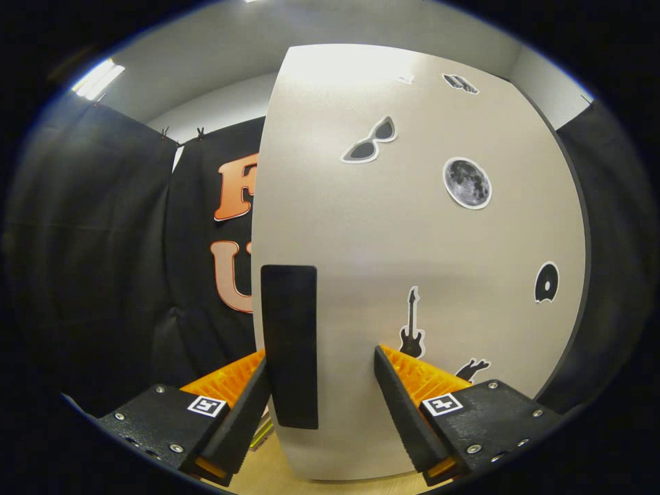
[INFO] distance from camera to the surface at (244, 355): 79 centimeters.
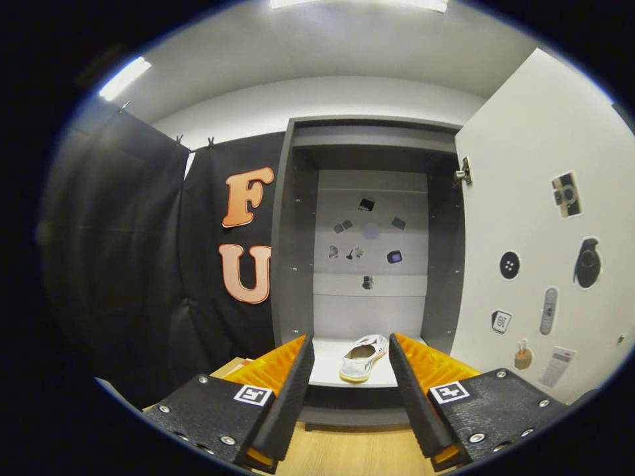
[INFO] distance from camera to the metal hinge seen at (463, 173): 31 centimeters.
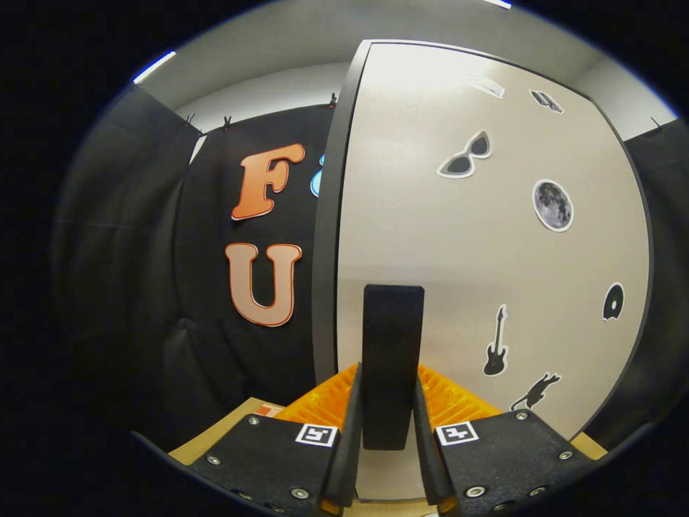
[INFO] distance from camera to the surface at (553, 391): 12 centimeters.
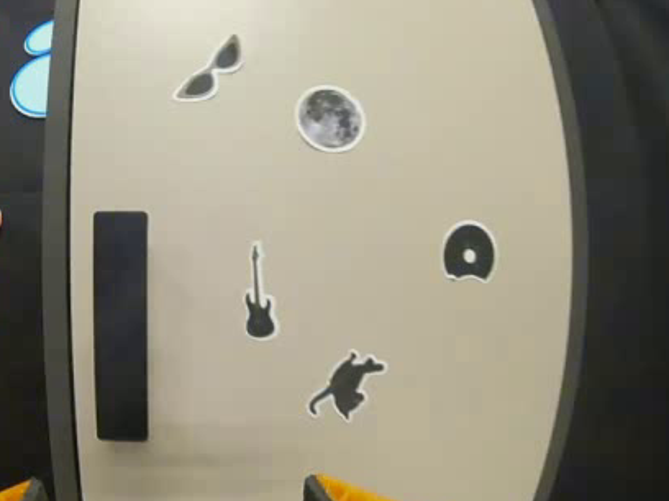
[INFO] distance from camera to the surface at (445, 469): 35 centimeters.
